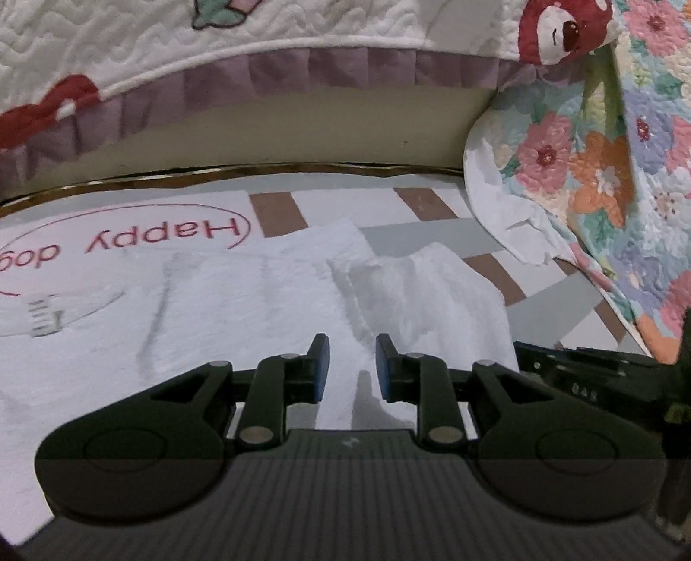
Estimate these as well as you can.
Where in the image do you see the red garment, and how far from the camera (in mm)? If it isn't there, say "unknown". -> unknown
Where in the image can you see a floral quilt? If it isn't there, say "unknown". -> (613, 173)
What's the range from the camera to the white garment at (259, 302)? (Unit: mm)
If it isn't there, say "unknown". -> 225
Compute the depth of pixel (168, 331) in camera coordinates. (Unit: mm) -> 186
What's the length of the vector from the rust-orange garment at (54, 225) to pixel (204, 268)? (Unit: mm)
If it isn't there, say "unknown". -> unknown
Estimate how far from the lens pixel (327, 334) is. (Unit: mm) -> 224
